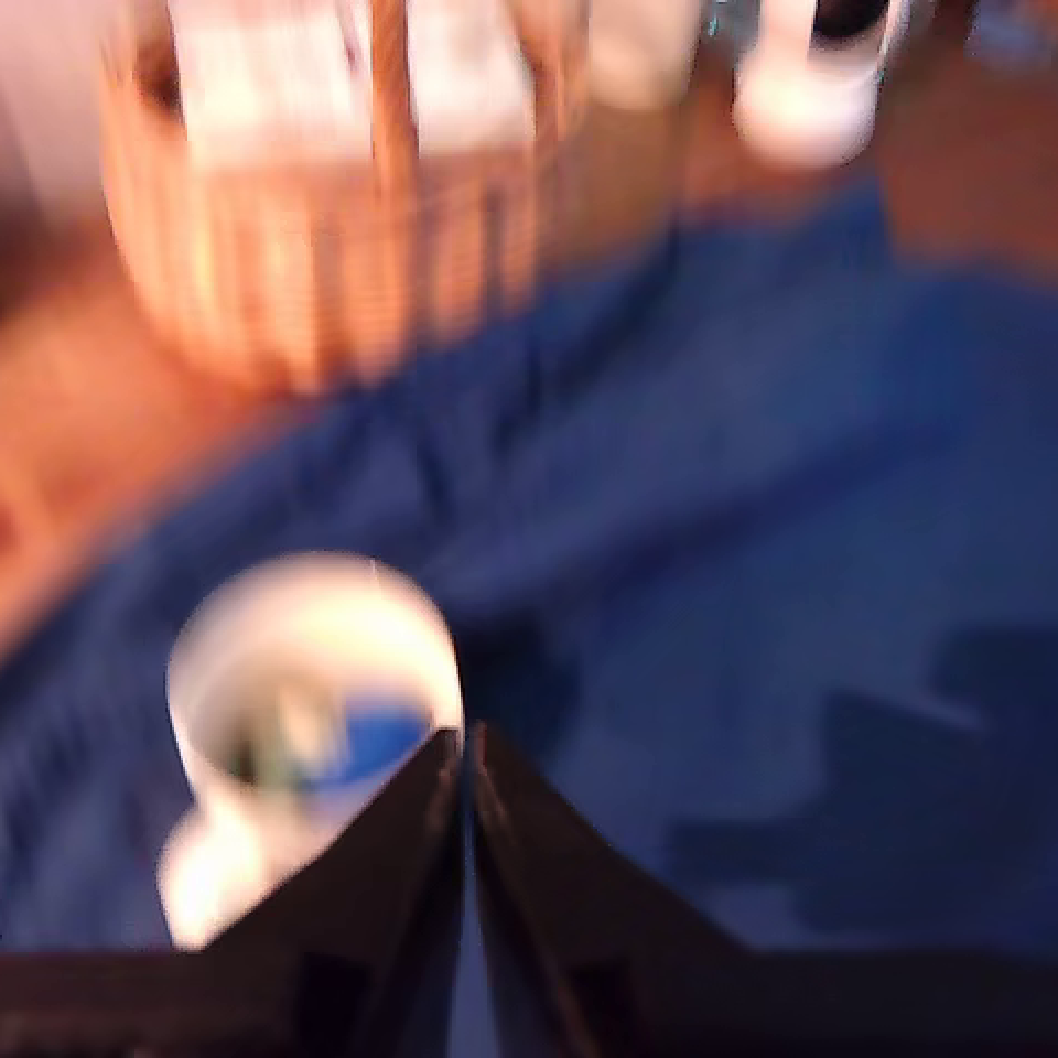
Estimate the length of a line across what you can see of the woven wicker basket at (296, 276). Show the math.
Actual size ≈ 20.0 cm
Opposite edges: (110, 219), (566, 173)
Size in pixels = √((566 − 110)² + (219 − 173)²) = 458 px
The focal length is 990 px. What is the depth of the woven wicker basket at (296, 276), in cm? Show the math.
Distance = focal length × actual size ÷ size in pixels = 990 × 20.0 ÷ 458 = 43.2 cm
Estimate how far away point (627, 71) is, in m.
0.626
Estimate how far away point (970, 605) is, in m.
0.381
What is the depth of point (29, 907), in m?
0.312
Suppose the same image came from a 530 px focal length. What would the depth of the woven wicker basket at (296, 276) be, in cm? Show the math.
Distance = focal length × actual size ÷ size in pixels = 530 × 20.0 ÷ 458 = 23.1 cm
